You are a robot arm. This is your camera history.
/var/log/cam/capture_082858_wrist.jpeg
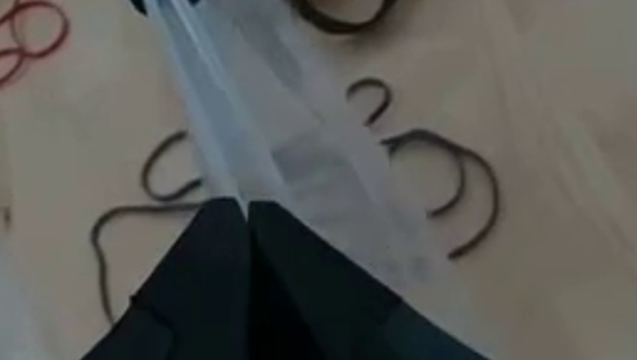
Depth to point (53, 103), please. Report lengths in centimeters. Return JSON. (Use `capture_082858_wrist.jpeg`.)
{"estimate_cm": 42.7}
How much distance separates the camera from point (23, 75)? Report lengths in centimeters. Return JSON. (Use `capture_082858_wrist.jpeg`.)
{"estimate_cm": 44.2}
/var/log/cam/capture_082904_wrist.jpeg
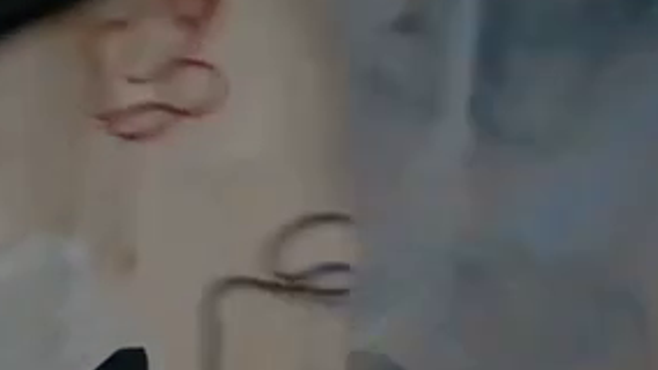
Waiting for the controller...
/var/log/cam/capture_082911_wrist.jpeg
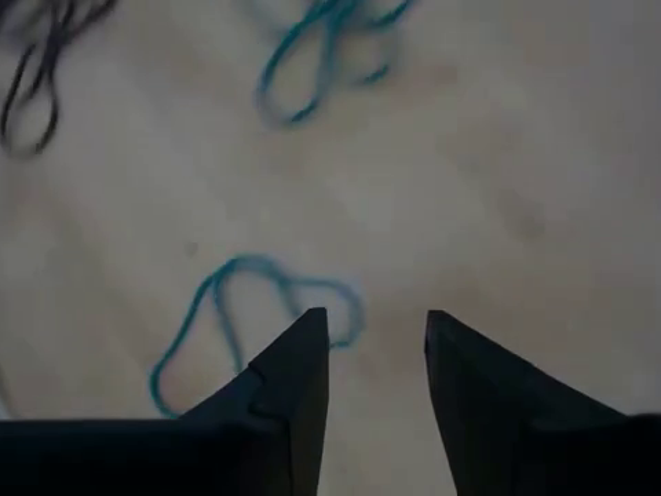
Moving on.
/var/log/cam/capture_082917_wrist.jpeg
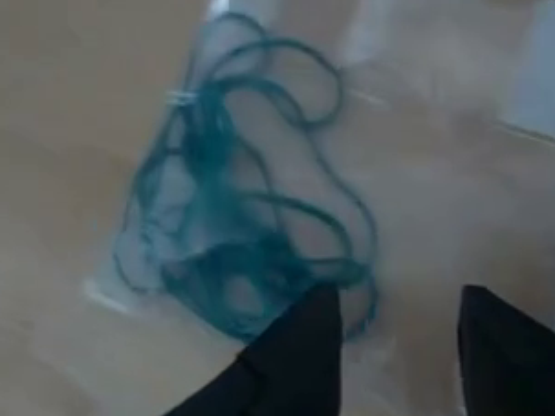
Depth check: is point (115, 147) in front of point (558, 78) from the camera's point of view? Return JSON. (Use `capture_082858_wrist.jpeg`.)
{"estimate": false}
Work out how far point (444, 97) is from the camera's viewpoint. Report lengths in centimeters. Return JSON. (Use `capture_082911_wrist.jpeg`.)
{"estimate_cm": 18.6}
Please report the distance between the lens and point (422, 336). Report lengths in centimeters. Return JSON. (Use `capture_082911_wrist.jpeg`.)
{"estimate_cm": 18.2}
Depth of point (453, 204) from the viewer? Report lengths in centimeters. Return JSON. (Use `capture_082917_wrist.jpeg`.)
{"estimate_cm": 19.5}
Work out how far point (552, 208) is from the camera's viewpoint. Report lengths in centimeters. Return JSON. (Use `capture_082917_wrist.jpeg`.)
{"estimate_cm": 18.9}
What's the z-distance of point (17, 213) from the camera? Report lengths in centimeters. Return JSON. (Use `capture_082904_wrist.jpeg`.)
{"estimate_cm": 44.4}
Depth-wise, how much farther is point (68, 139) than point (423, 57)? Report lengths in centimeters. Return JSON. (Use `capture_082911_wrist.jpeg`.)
{"estimate_cm": 5.4}
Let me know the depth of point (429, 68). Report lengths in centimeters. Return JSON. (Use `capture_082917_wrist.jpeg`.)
{"estimate_cm": 20.3}
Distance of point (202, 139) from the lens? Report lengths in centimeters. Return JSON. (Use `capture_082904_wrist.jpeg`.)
{"estimate_cm": 42.5}
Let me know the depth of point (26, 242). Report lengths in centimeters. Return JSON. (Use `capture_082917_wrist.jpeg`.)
{"estimate_cm": 21.6}
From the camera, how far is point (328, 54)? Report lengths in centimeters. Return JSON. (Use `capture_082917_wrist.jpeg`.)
{"estimate_cm": 20.9}
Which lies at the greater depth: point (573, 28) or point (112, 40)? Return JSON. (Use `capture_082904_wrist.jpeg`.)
{"estimate": "point (112, 40)"}
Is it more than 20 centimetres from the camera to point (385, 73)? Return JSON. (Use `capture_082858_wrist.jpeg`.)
{"estimate": true}
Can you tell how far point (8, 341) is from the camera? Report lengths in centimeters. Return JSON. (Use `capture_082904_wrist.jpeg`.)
{"estimate_cm": 38.9}
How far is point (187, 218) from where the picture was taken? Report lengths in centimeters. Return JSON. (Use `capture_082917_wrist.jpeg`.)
{"estimate_cm": 20.5}
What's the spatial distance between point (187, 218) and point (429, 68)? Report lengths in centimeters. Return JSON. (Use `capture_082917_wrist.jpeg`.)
{"estimate_cm": 9.8}
